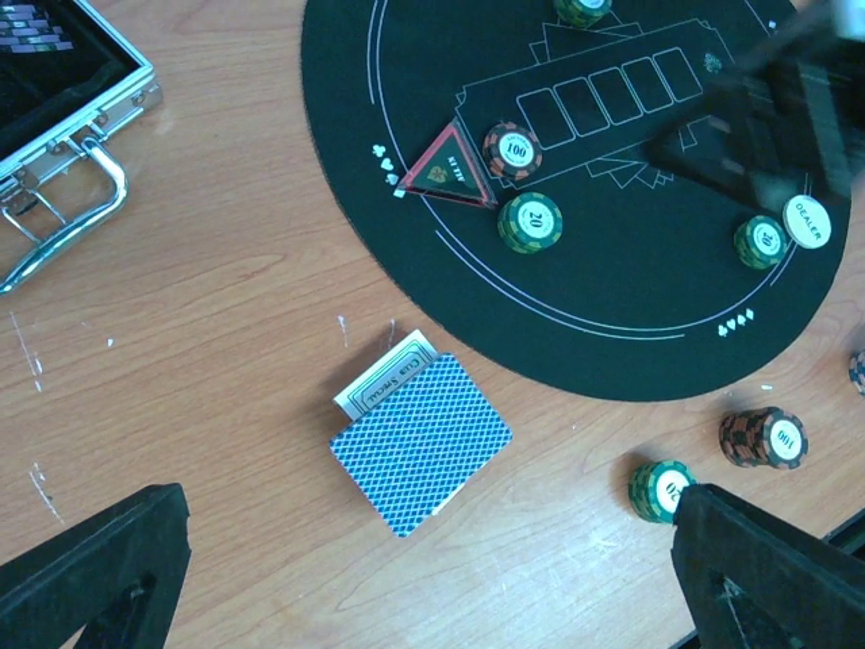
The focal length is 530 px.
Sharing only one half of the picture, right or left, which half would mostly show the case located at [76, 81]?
Left
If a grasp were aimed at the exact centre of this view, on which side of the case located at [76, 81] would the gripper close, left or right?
Right
